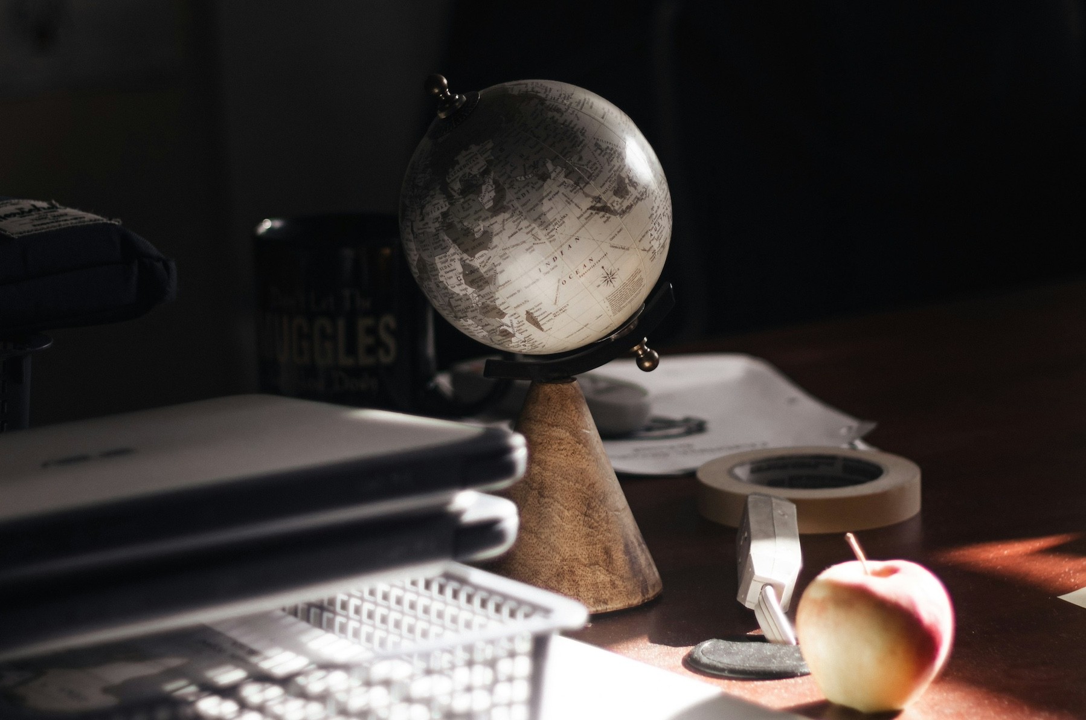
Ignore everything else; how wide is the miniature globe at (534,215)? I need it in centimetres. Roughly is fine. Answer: The real-world width of the miniature globe at (534,215) is close to 11 centimetres.
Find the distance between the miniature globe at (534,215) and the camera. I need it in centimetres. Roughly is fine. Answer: From the lens, the miniature globe at (534,215) is about 72 centimetres away.
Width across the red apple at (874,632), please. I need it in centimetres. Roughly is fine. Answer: To fit around the red apple at (874,632), the fingers should spread 6 centimetres.
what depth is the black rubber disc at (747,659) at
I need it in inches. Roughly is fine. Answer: Looking through the camera, the black rubber disc at (747,659) is about 28 inches away.
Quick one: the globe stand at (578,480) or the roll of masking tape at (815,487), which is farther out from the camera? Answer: Given the roll of masking tape at (815,487) and the globe stand at (578,480), the farther one from the lens is the roll of masking tape.
